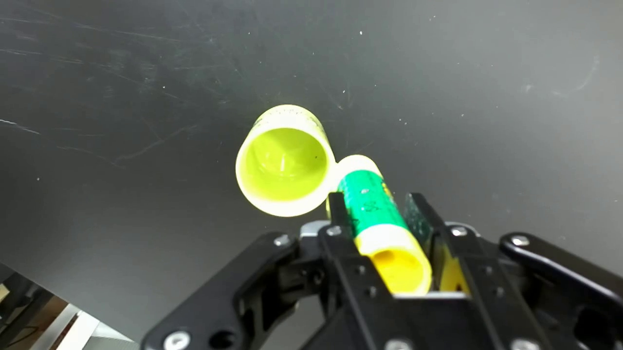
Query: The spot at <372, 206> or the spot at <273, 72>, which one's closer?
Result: spot at <372, 206>
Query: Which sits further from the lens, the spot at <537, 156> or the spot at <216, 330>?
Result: spot at <537, 156>
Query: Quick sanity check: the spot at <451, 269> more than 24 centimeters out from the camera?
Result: No.
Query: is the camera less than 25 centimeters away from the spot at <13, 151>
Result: No.
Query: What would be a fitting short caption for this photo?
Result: Robot gripper around a green-and-yellow cylinder
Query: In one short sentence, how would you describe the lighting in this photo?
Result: The scene is brightly lit, with washed-out highlights on the pale rims.
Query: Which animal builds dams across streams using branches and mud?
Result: The beaver
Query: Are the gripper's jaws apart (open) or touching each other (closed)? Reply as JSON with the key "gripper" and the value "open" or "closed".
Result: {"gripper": "open"}
